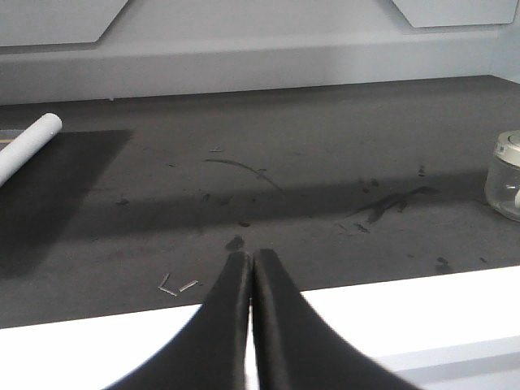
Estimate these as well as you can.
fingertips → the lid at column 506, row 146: 40.1 cm
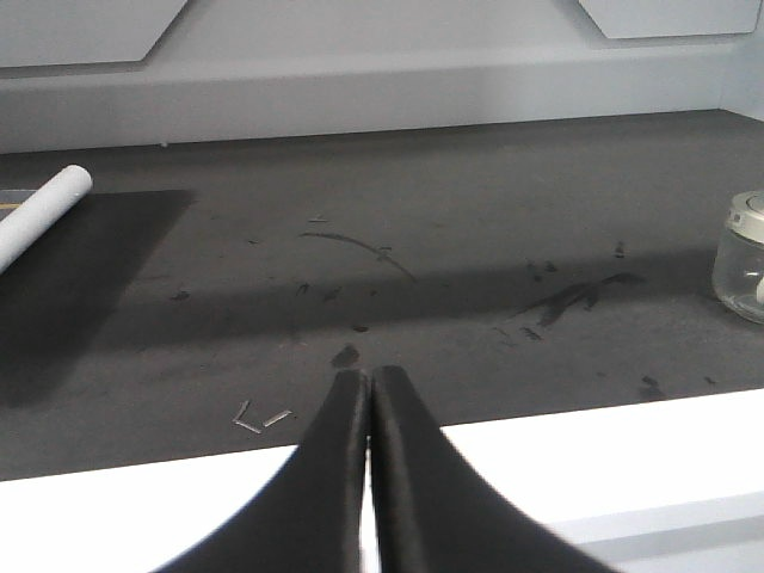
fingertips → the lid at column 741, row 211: 40.3 cm
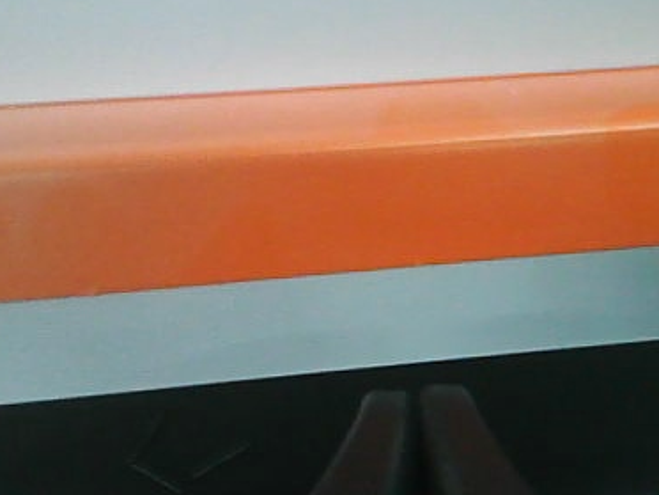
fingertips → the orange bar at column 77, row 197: 6.5 cm
